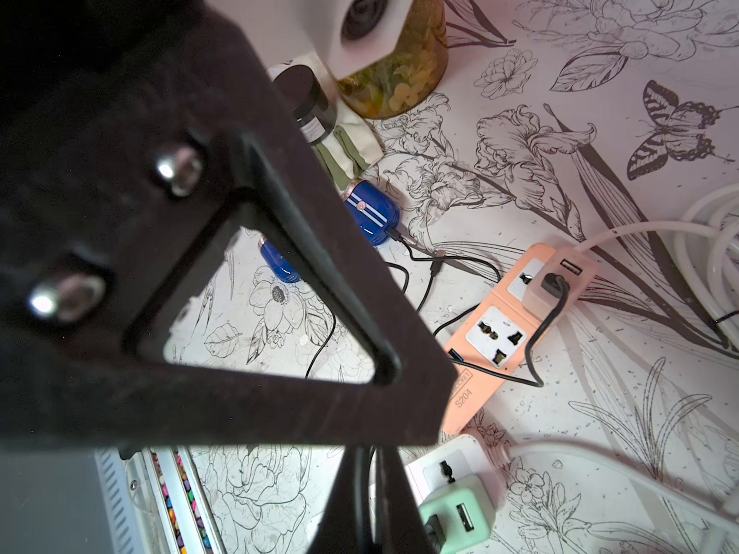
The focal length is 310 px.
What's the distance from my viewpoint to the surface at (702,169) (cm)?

25.1 centimeters

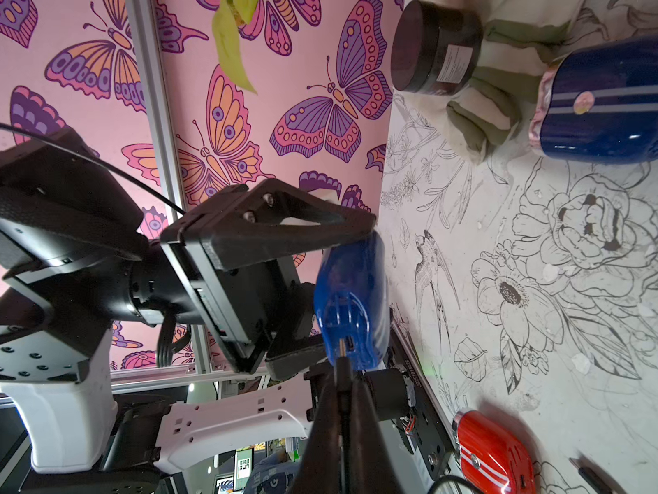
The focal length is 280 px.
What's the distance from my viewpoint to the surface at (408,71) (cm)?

25.6 centimeters

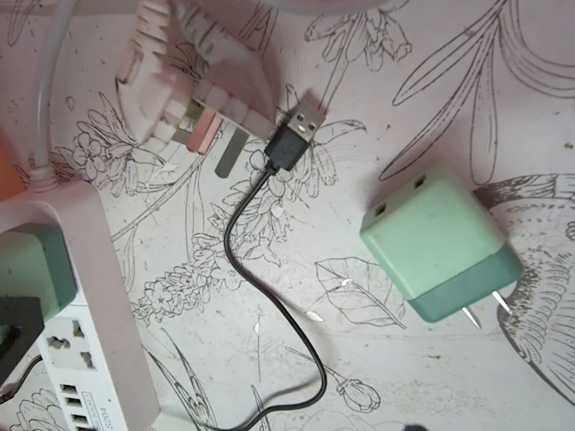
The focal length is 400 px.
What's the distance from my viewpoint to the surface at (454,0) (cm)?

15.2 centimeters

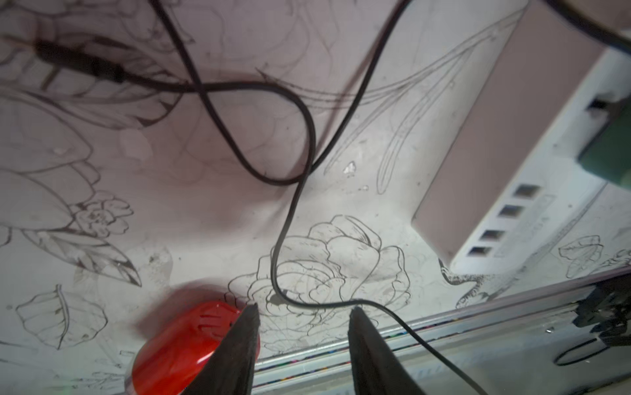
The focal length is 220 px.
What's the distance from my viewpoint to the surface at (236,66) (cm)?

7.6 centimeters

